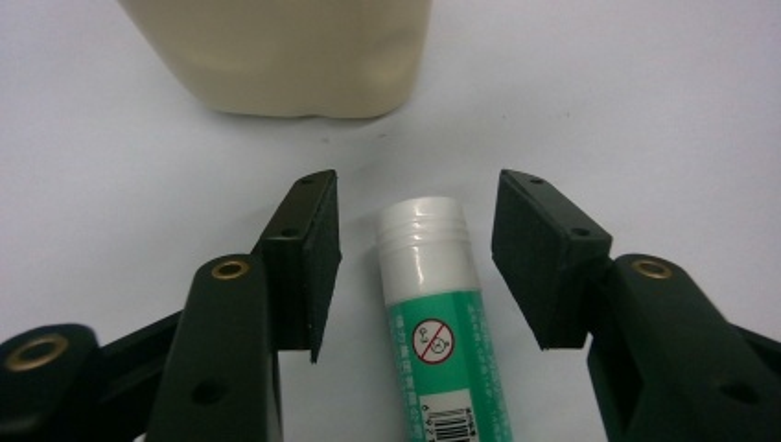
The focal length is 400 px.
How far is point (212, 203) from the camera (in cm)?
13.4
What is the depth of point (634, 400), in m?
0.06
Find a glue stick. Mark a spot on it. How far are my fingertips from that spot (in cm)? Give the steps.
Where the fingertips would meet: at (408, 204), depth ≈ 10.8 cm
Glue stick: at (446, 363), depth ≈ 9.1 cm
Ahead = object depth - fingertip depth = 9.1 - 10.8 = -1.7 cm
Right of the fingertips ≈ 0.8 cm
Down from the fingertips ≈ 3.7 cm
Distance = √(ahead² + right² + down²) = √((-1.7)² + 0.8² + 3.7²) = 4.1 cm
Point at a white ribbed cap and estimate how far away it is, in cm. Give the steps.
Position in the image: (426, 266)
Edges: (414, 199), (432, 293)
Size in pixels = √((432 - 414)² + (293 - 199)²) = 96 px
Real size ≈ 2.5 cm
Distance = focal length · real size / size in pixels = 400 · 2.5 / 96 = 10.4 cm
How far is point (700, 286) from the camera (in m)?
0.12
